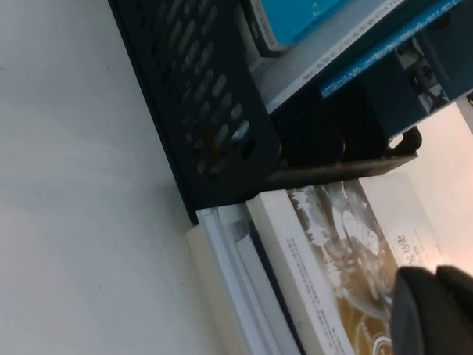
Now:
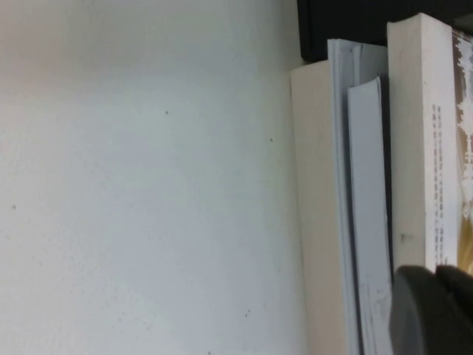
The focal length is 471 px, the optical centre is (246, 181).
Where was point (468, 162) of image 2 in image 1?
[328, 262]
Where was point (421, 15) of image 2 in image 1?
[260, 193]
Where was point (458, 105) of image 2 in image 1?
[306, 231]
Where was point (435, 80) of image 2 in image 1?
[283, 223]
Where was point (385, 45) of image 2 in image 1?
[250, 212]
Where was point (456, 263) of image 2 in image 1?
[341, 330]
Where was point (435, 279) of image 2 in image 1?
on the gripper
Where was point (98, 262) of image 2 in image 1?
out of view
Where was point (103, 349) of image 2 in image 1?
out of view
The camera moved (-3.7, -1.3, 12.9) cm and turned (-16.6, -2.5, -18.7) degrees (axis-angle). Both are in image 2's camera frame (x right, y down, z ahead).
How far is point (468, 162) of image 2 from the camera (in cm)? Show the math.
In image 1: (328, 262)
Lens distortion: small
Corrected for the turn = (328, 262) rotated by (16.6, 2.5, 18.7) degrees = (340, 152)
Shift in x = 340 - 468 = -128 px
Pixels from centre = 340 - 246 = 94 px
Depth = (focal length * move right - pixels from centre * move ahead) / shift = (471 * (-3.7) - 94 * 12.9) / (-128) = (-1742.7 - 1212.6) / (-128) = -2955.3 / (-128) = 23.1 cm
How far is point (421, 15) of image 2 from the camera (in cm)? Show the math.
In image 1: (260, 193)
Lens distortion: small
Corrected for the turn = (260, 193) rotated by (16.6, 2.5, 18.7) degrees = (299, 63)
Shift in x = 299 - 421 = -122 px
Pixels from centre = 299 - 246 = 53 px
Depth = (focal length * move right - pixels from centre * move ahead) / shift = (471 * (-3.7) - 53 * 12.9) / (-122) = (-1742.7 - 683.7) / (-122) = -2426.4 / (-122) = 19.9 cm
